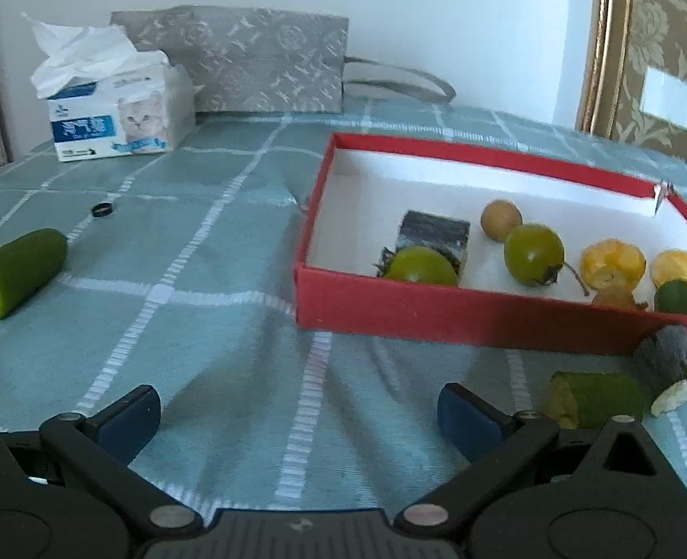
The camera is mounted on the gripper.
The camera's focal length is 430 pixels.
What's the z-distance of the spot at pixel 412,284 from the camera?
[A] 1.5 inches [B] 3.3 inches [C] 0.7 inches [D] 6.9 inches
D
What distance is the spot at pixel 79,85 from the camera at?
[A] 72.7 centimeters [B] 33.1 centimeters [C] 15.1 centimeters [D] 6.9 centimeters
B
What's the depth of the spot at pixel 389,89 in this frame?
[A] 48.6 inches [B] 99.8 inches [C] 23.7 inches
C
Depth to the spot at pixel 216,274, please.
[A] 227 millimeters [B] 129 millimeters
A
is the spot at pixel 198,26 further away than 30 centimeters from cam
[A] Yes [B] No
A
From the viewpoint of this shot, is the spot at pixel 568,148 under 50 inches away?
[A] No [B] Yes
B
